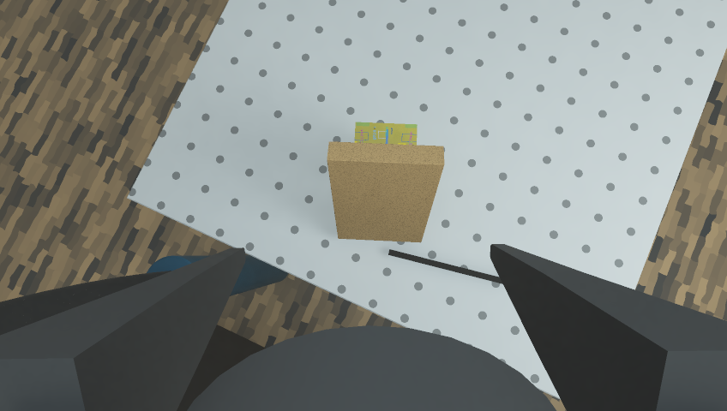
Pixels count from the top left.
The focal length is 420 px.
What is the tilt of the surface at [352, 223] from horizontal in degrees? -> 68°
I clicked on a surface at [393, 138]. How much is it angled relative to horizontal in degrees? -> 0°
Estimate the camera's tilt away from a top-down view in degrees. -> 7°
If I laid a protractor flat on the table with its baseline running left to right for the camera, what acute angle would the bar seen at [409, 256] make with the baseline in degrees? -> 14°
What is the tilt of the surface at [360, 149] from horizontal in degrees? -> 22°
